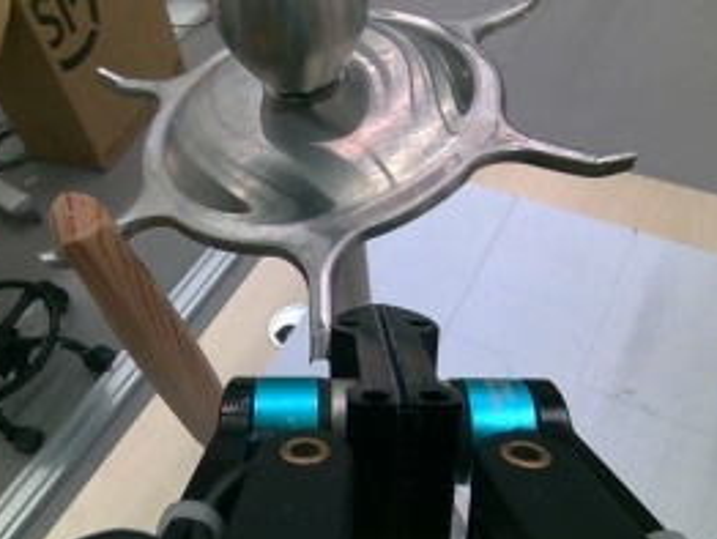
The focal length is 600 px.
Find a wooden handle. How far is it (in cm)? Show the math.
Pixel: (143, 321)
Edge pixels: (117, 331), (164, 299)
Apparent size = sqrt((164 - 117)^2 + (331 - 299)^2) = 57 px
Physical size: about 1.4 cm
Distance from the camera = focal length * physical size / apparent size = 600 * 1.4 / 57 = 14.7 cm
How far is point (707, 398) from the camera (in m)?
0.492
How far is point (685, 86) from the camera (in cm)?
163.6
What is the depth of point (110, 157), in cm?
171.3
